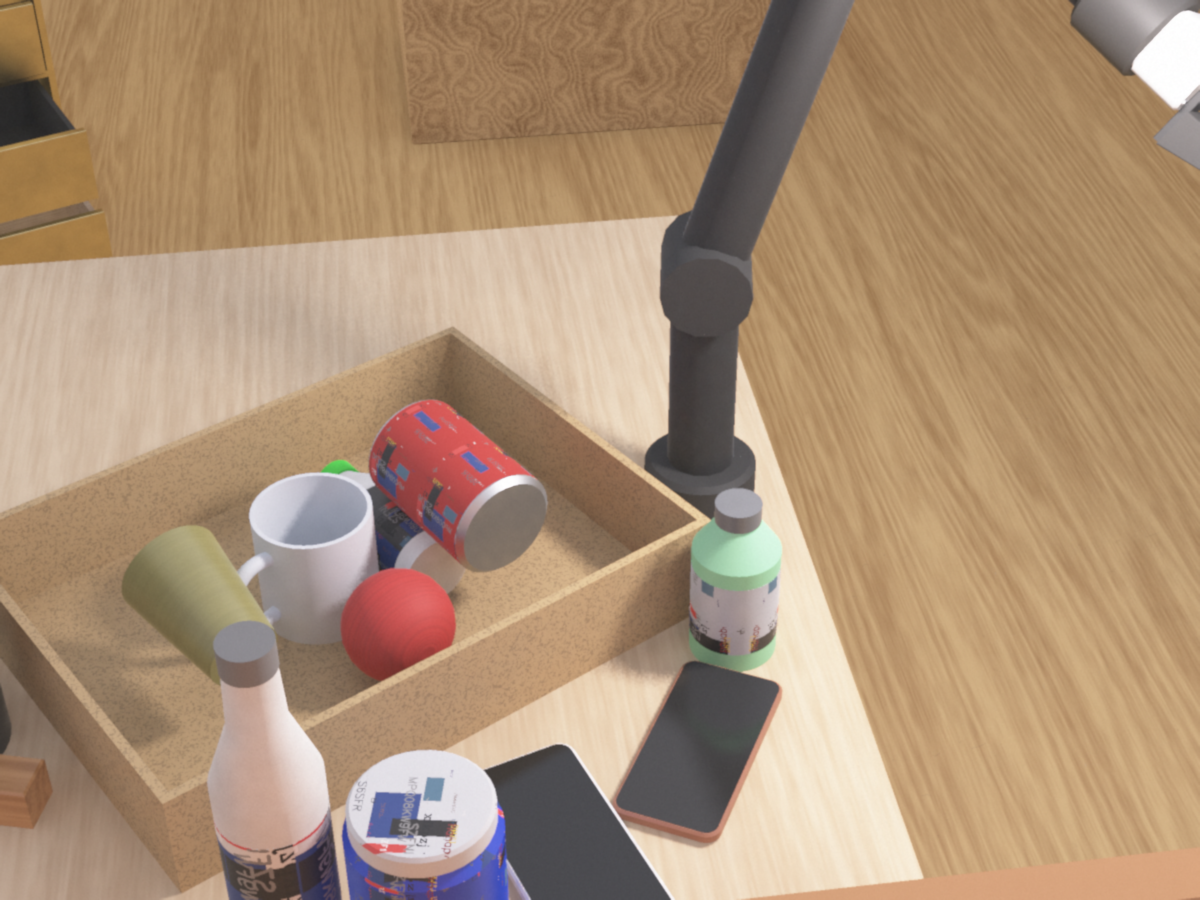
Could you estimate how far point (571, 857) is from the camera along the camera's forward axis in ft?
3.581

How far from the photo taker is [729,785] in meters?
1.136

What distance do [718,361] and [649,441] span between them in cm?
16.4

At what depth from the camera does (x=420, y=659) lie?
3.880ft

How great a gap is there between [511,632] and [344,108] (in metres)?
2.229

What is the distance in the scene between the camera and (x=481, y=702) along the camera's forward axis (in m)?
1.173

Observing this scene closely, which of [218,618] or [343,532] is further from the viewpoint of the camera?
[343,532]

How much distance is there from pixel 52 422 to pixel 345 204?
1558mm

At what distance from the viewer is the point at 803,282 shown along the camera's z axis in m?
2.773

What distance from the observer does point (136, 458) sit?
50.89 inches

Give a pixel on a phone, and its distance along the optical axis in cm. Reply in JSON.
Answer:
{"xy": [698, 752], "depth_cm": 115.8}

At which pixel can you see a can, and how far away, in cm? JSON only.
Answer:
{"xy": [457, 485], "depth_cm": 120.2}

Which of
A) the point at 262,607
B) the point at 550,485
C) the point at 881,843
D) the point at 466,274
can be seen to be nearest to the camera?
the point at 881,843

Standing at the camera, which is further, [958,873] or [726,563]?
[958,873]

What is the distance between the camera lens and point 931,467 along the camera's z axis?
241.0 centimetres

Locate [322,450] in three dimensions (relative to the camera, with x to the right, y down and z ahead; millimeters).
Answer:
(-206, 0, 1391)

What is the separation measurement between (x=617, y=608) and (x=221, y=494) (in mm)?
322

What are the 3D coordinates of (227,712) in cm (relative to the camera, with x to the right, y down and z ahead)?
(-18.4, 13.0, 92.8)

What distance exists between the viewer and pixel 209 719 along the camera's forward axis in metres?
1.191
